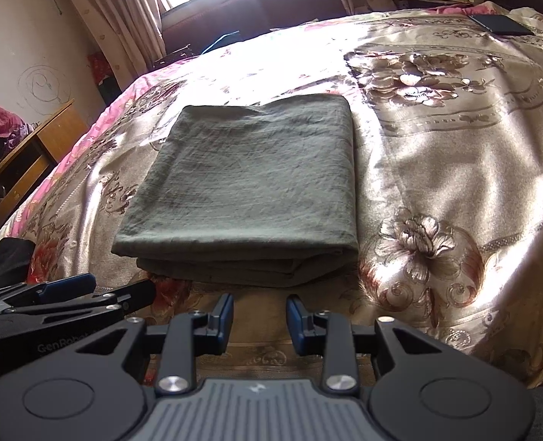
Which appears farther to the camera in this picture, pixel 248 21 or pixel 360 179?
pixel 248 21

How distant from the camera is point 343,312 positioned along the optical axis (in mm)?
153

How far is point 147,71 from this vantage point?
6.212 ft

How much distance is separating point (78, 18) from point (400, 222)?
290.6 cm

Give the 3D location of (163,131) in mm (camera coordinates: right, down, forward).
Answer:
(-185, -157, 451)

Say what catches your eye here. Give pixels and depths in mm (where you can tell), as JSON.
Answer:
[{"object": "dark phone-like slab", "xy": [501, 24]}, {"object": "wooden desk", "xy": [24, 155], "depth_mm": 949}]

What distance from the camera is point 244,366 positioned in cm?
15.6

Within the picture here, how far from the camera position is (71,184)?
458mm

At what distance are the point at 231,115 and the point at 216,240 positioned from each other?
180mm

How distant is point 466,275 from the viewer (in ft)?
0.45

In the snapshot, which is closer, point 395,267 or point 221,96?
point 395,267

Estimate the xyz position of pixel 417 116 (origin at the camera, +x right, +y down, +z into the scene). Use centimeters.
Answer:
(15.6, -11.1, 25.9)

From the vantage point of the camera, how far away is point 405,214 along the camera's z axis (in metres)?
0.18

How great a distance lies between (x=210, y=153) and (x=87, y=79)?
2.46 meters

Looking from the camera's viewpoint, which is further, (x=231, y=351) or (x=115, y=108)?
(x=115, y=108)

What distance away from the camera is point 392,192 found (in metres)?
0.20

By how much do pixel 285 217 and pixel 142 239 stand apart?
111 millimetres

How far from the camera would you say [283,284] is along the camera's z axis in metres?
0.18
